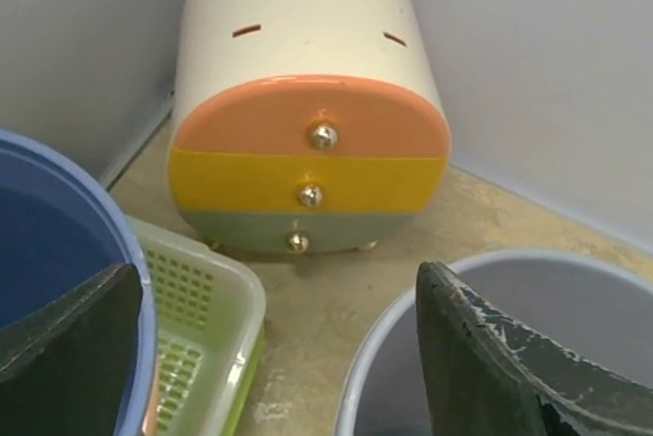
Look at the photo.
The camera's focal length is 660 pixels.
**Question:** Where does the bucket at x=567, y=293 sit laterally compared with the fingertips?
**Answer:** Right by 16.0 cm.

**Question:** Identify whether the perforated green basket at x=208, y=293 is left or right of the gripper in the image.
**Answer:** Left.

**Question:** Would the gripper still be short of the perforated green basket after advancing 30 cm in the direction it points? (yes/no)
**Answer:** No.

